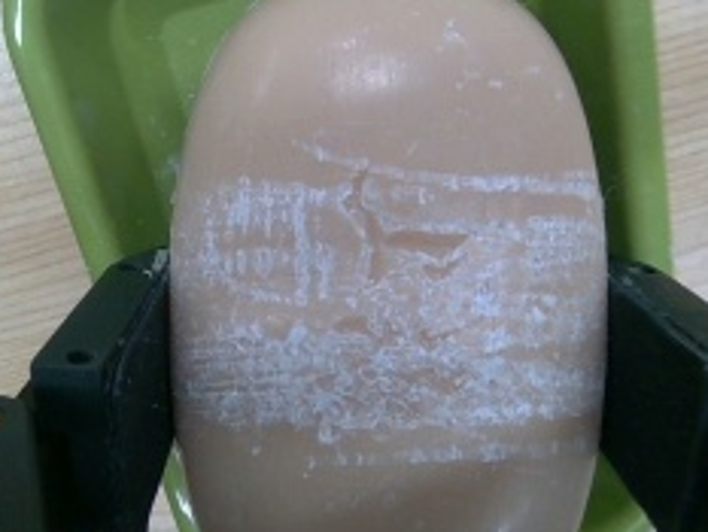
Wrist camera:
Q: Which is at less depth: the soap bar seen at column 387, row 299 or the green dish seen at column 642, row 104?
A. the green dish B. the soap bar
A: B
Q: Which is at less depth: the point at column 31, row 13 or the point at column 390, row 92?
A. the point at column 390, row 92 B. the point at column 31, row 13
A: A
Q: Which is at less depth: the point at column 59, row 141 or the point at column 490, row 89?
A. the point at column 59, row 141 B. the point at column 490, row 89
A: B
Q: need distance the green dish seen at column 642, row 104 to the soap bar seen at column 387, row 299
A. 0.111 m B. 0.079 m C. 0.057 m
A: C
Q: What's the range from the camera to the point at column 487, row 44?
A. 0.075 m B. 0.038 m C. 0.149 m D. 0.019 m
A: A
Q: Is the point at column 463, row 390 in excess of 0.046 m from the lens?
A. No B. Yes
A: B
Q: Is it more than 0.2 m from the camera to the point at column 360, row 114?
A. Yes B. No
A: B
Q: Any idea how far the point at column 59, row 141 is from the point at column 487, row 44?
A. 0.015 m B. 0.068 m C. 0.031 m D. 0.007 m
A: B
